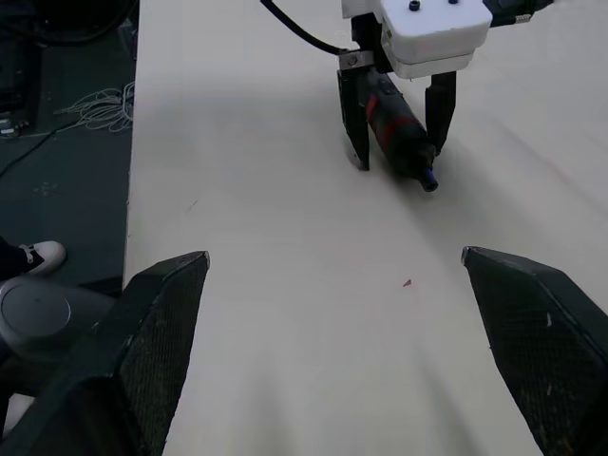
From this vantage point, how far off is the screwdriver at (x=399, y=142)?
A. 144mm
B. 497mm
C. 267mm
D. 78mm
C
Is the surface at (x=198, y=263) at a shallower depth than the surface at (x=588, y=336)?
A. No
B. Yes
A
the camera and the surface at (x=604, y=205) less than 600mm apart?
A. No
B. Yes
B
